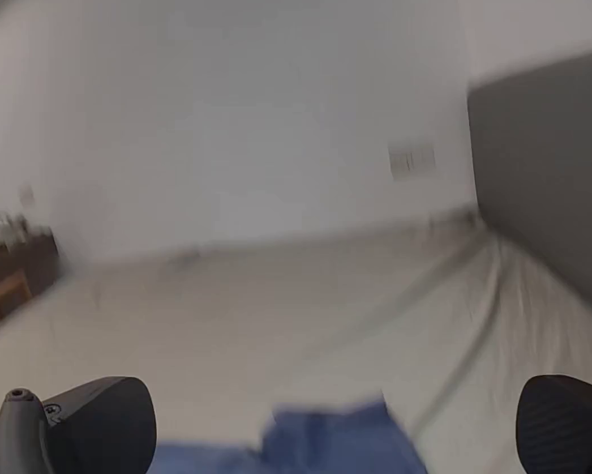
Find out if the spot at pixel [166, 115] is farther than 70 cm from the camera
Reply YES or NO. YES
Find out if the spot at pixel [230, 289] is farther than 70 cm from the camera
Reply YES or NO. YES
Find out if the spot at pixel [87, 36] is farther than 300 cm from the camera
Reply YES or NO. NO
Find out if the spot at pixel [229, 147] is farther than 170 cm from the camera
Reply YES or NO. NO
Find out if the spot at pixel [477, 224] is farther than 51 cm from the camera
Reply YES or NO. YES
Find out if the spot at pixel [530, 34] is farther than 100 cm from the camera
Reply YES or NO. NO
